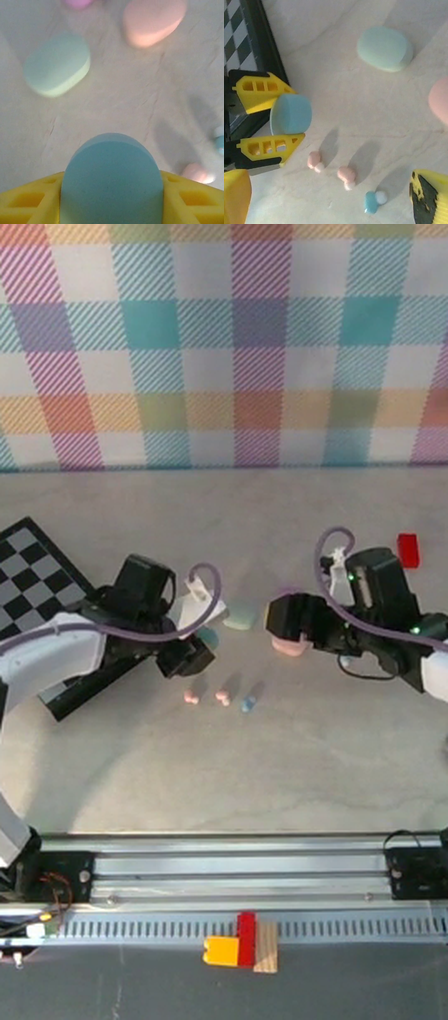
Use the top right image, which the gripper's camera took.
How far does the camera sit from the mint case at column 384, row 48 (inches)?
9
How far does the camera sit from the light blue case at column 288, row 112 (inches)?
8
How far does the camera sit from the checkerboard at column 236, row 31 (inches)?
16
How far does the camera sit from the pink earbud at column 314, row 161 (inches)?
11
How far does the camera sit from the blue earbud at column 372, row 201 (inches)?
9
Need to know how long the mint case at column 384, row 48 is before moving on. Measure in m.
0.06
